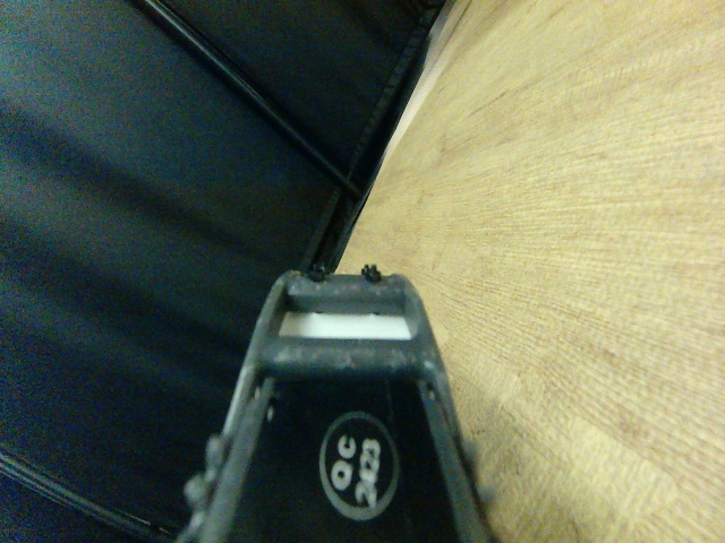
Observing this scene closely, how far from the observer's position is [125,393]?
0.511 m

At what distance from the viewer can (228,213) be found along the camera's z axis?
55.2 cm

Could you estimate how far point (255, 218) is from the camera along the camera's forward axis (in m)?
0.564

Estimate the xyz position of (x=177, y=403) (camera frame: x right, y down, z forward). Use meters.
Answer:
(-0.259, 0.245, 0.531)

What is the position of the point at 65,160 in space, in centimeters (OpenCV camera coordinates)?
(-40.8, -13.2, 49.3)

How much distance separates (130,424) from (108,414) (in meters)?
0.036

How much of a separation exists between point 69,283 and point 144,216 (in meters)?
0.142

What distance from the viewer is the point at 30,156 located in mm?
489

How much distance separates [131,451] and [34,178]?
43.7cm

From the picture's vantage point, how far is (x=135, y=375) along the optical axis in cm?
51.5

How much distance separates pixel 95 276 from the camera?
503 millimetres

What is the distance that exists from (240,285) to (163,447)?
273mm

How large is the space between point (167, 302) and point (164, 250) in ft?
0.270

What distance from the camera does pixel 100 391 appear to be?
50.3 centimetres

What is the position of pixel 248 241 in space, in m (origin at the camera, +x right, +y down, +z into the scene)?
(-0.156, -0.011, 0.560)

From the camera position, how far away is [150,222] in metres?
0.520

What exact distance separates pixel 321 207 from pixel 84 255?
0.369 meters

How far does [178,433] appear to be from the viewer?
53.1 cm
